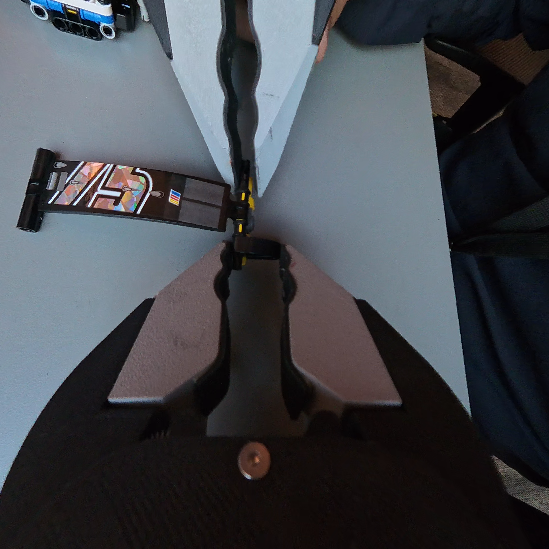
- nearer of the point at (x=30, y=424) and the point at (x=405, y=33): the point at (x=30, y=424)
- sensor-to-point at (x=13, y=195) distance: 12.0 cm
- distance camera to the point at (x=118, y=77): 14.9 cm
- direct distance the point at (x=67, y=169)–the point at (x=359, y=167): 17.9 cm
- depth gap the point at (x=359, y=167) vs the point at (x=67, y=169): 8.4 cm
